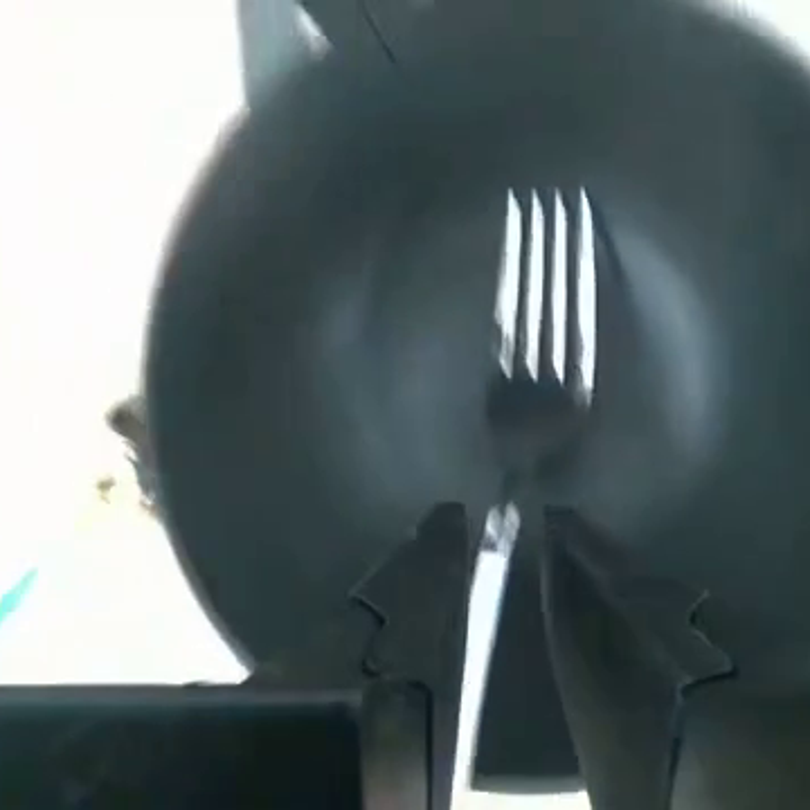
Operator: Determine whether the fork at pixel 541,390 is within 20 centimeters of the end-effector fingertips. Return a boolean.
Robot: True
